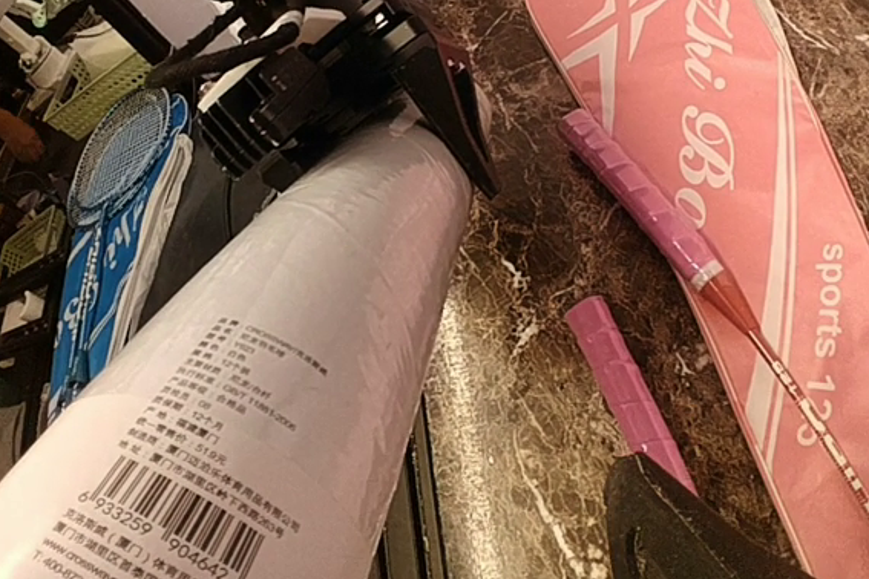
(1) Would the test x < width / 2 evaluate to true for the pink bag at pixel <661, 43>?
Solution: No.
(2) Nudging the pink bag at pixel <661, 43> so it sits further from the image's vertical centre line means moving it which way, left or right?
Solution: Right.
